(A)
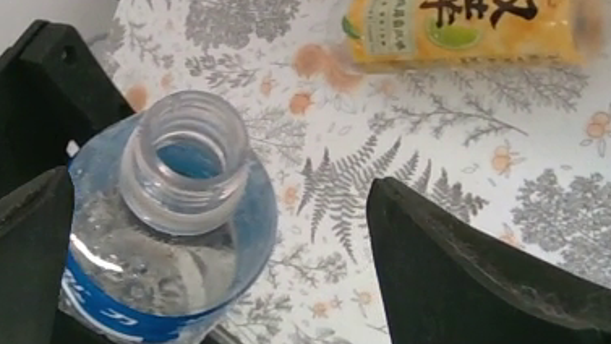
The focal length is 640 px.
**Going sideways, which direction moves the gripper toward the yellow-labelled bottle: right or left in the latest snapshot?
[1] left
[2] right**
[2]

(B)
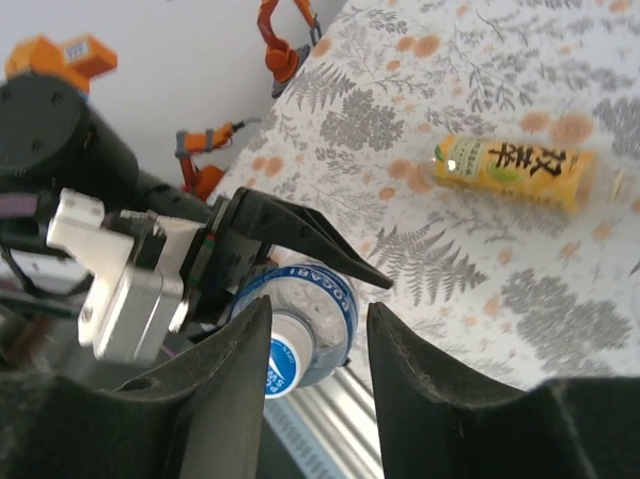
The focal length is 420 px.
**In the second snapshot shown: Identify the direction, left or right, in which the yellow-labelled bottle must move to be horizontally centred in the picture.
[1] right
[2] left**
[2]

